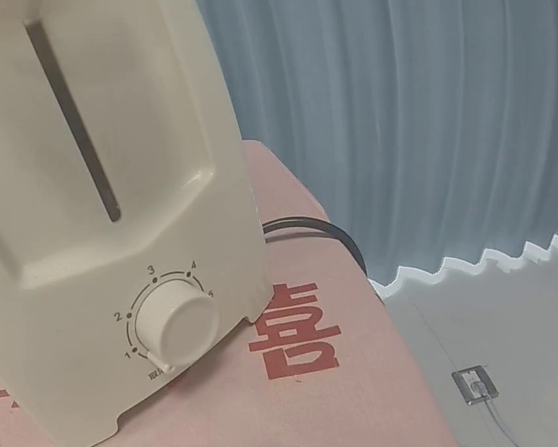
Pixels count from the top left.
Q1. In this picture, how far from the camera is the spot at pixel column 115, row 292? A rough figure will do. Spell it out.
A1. Ninety-six millimetres

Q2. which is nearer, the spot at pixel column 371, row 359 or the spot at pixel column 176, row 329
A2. The spot at pixel column 176, row 329

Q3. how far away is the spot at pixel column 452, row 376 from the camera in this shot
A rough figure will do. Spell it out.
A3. One thousand eleven millimetres

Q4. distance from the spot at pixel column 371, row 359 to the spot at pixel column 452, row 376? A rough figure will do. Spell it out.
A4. One thousand eighty-one millimetres

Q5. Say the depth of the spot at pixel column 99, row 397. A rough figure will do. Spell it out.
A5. One hundred millimetres

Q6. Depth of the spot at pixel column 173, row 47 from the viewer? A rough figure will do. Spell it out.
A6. One hundred six millimetres

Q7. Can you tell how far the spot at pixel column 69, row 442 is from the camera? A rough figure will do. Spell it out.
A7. Ninety-five millimetres

